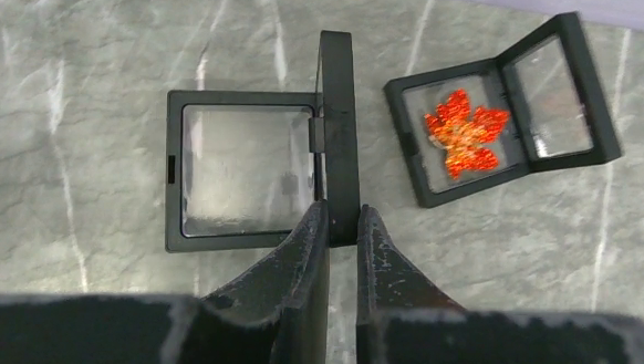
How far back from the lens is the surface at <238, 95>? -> About 22.1 centimeters.
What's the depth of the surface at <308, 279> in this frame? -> About 8.8 centimeters.
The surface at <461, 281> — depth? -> About 25.3 centimeters.
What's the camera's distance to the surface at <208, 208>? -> About 22.6 centimeters.
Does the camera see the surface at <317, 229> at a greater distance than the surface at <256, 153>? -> No.
